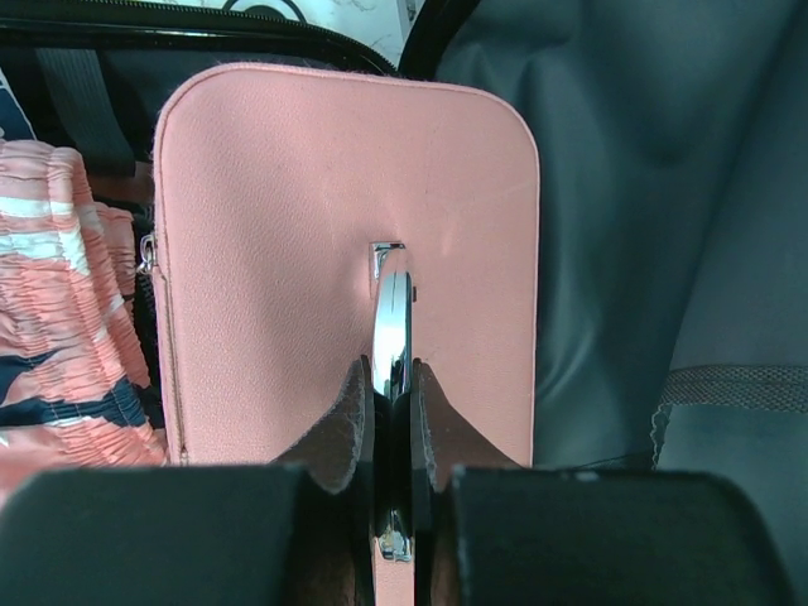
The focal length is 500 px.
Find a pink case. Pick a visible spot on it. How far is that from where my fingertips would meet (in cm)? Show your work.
Where the fingertips would meet: at (395, 373), depth ≈ 14.9 cm
Pink case: at (278, 240), depth ≈ 14.2 cm
Ahead = object depth − fingertip depth = 14.2 − 14.9 = -0.7 cm
Right of the fingertips ≈ -3.4 cm
Down from the fingertips ≈ -3.9 cm
Distance = √(ahead² + right² + down²) = √((-0.7)² + (-3.4)² + (-3.9)²) = 5.2 cm
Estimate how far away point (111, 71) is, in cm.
21.8
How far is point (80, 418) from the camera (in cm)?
18.2
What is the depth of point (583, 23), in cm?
23.3
